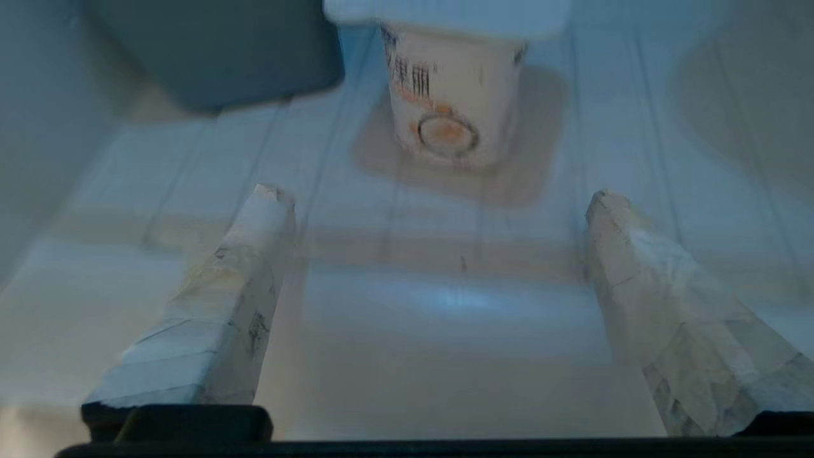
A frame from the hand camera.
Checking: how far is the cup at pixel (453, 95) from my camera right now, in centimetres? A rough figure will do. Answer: Roughly 13 centimetres from the viewpoint.
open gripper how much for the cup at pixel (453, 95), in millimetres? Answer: About 43 millimetres, judging by the image.
